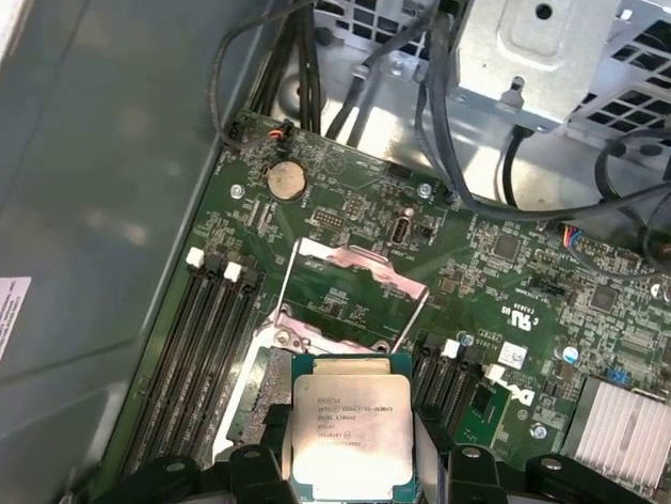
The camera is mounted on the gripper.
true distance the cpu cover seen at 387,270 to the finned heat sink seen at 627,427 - 0.145 m
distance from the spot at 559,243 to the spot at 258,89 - 0.189 m
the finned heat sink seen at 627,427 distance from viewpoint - 0.213 m
